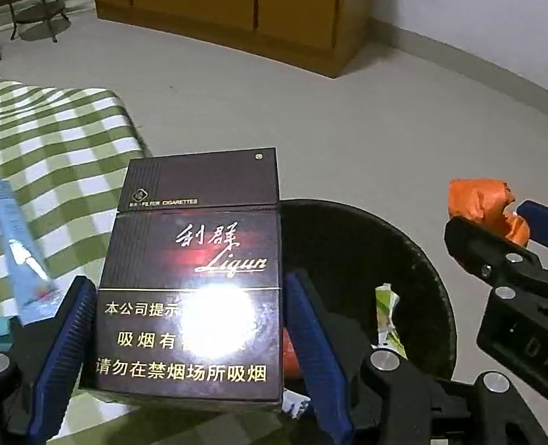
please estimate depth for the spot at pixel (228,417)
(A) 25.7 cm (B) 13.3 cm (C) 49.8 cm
(B)
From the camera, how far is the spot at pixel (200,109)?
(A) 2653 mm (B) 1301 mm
(B)
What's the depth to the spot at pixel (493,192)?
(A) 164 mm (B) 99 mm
(A)
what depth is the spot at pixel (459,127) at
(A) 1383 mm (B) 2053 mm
(A)
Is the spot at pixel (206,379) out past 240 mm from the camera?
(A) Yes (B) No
(B)
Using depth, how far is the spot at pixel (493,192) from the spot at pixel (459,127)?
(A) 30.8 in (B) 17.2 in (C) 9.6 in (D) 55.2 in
(D)
